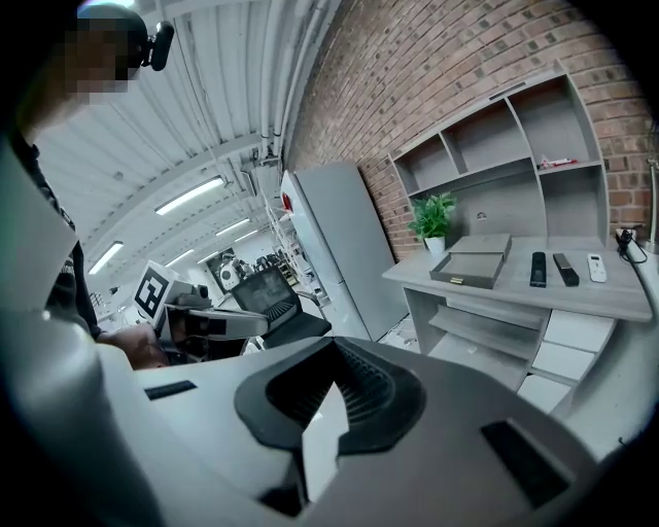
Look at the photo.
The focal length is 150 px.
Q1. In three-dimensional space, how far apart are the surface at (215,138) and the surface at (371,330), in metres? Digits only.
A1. 3.02

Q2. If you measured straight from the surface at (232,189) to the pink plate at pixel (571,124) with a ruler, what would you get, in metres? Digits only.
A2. pink plate not visible

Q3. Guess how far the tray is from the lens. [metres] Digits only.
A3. 0.45

